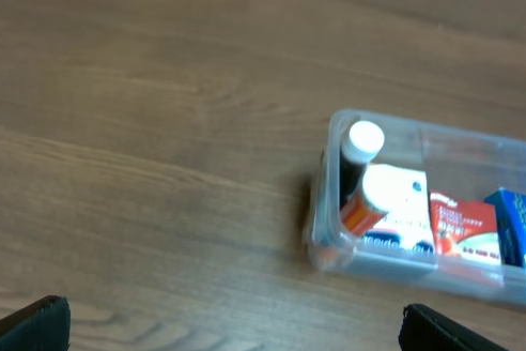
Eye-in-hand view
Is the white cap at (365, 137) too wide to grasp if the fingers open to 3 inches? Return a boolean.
False
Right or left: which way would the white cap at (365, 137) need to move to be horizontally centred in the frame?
left
